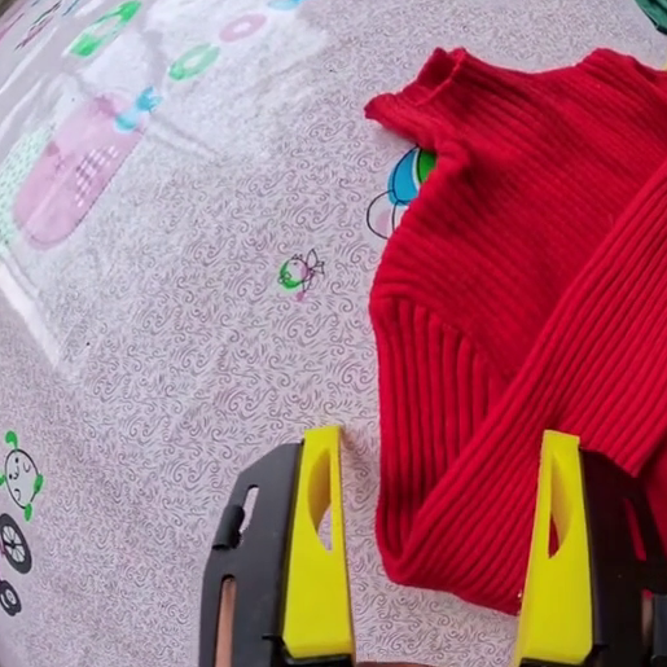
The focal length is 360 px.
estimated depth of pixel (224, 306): 6.4 inches.
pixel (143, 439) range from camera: 6.4 inches.
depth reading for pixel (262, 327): 6.1 inches.
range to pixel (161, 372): 6.5 inches.
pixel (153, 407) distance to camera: 6.5 inches.
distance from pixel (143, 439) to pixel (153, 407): 0.7 inches.
